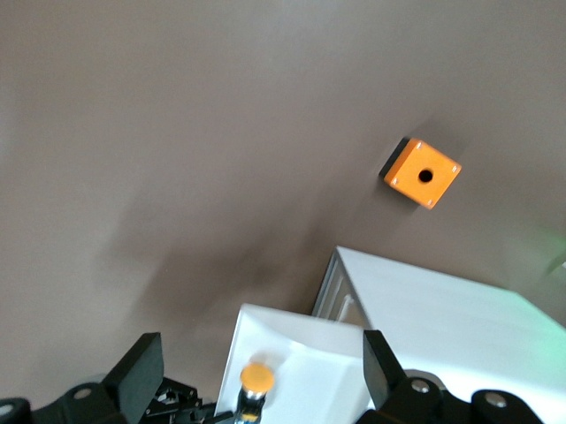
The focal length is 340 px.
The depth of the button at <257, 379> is 370 mm.
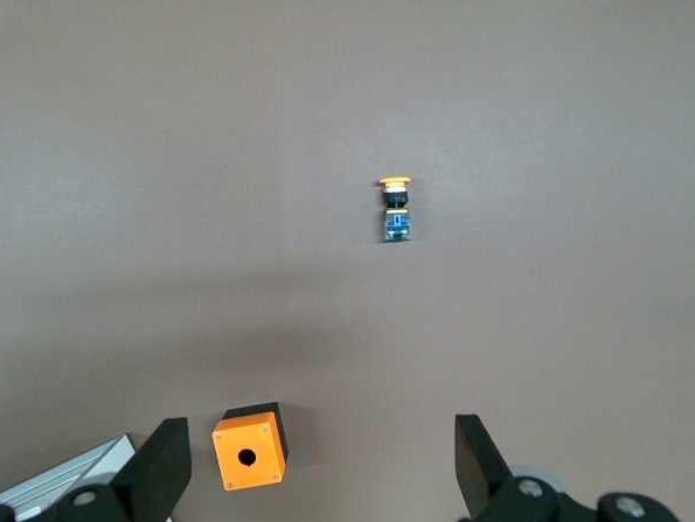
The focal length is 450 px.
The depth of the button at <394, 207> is 543 mm.
